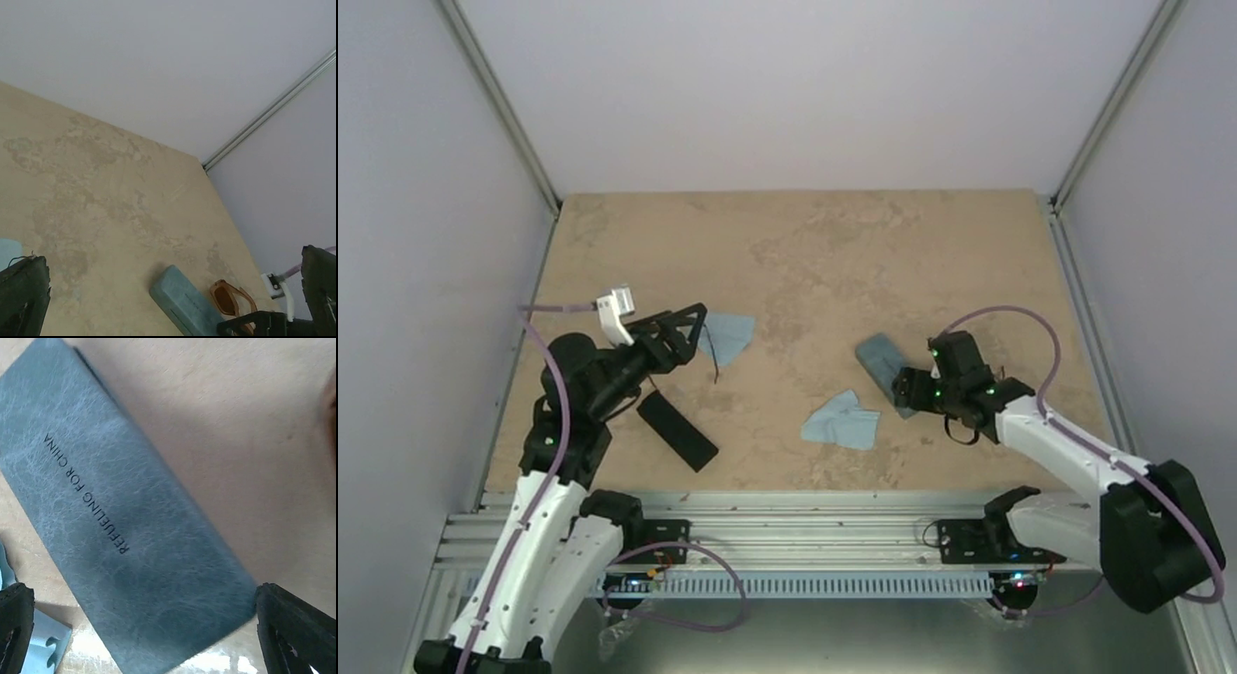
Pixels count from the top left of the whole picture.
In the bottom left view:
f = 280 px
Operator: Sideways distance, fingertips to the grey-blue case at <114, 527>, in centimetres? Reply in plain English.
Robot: The off-center distance of the grey-blue case at <114, 527> from the gripper centerline is 1.2cm to the left.
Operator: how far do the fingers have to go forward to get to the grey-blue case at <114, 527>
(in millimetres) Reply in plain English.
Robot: Along the tool axis, the grey-blue case at <114, 527> sits beyond the tool tip by 25mm.
